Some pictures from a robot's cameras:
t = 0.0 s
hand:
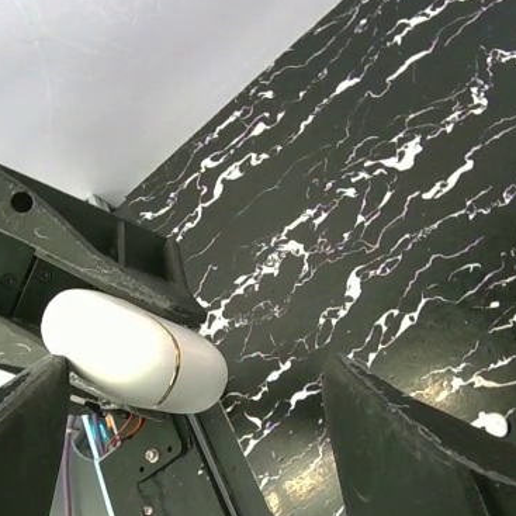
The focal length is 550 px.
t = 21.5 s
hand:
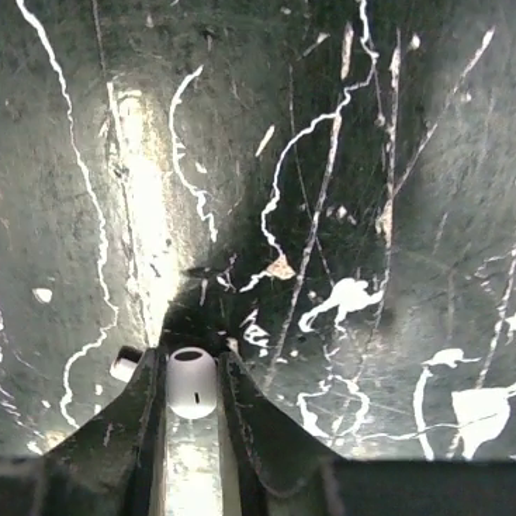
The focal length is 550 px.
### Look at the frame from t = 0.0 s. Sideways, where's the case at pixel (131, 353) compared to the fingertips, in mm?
left by 16 mm

